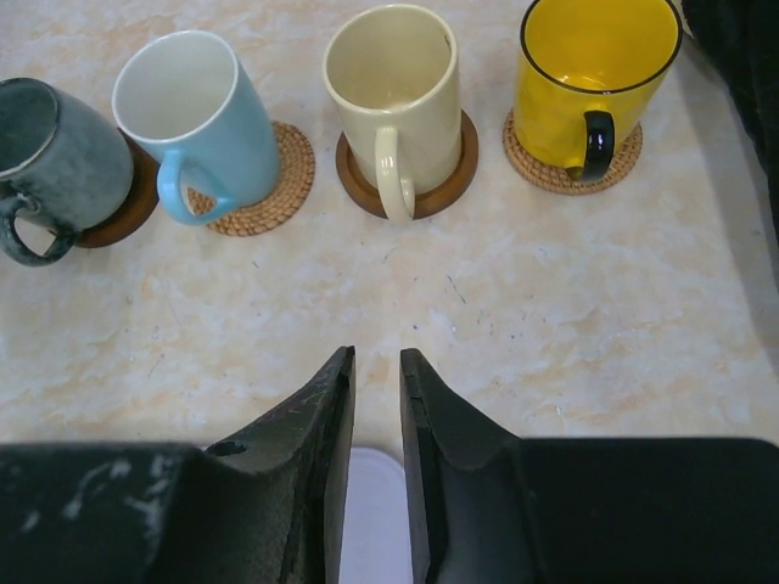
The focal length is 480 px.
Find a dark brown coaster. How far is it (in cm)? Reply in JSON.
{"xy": [130, 215], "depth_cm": 38.1}
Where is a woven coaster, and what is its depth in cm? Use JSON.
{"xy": [252, 219], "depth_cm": 36.9}
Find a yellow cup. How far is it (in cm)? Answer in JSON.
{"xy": [597, 57], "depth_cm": 32.7}
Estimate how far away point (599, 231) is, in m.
0.33
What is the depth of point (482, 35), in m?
0.40
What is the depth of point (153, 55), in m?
0.30
